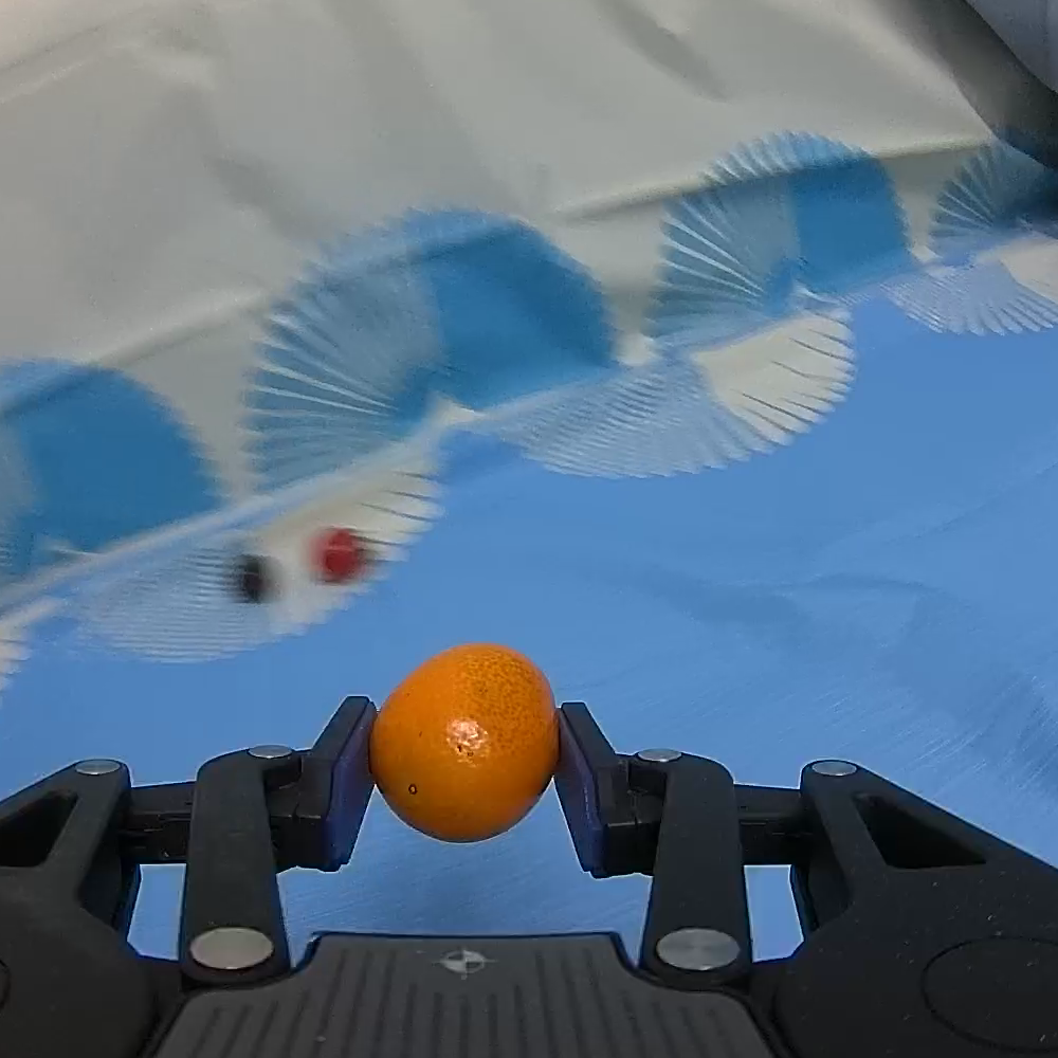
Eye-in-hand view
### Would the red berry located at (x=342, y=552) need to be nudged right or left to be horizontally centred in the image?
right

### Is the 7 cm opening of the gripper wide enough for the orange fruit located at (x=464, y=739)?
Yes.

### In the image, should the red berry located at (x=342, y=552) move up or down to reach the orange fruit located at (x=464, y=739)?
down

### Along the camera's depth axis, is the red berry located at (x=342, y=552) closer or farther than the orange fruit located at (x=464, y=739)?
farther

